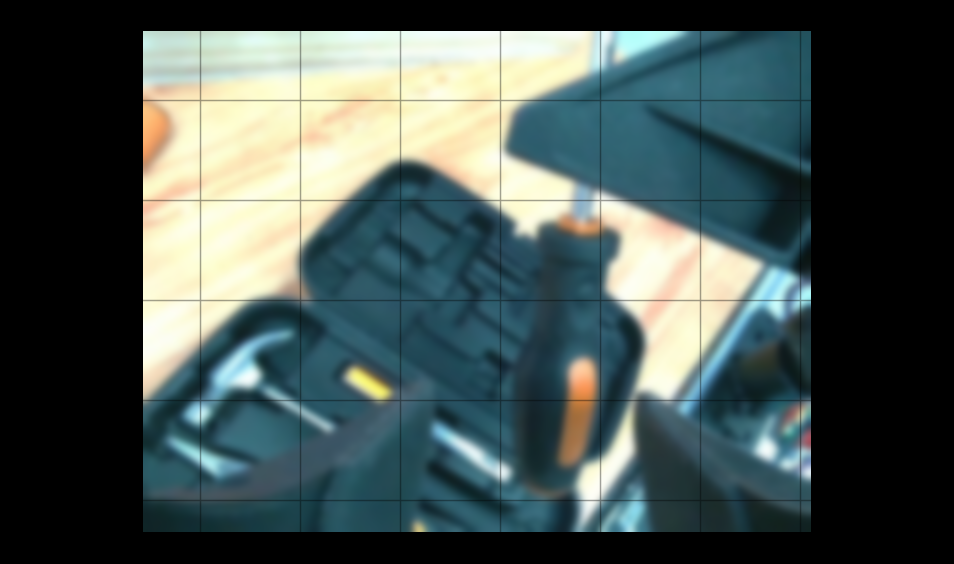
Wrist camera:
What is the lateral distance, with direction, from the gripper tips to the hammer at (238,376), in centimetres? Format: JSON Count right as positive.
{"right_cm": -17.2}
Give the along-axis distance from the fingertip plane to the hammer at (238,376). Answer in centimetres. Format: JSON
{"result_cm": 7.7}
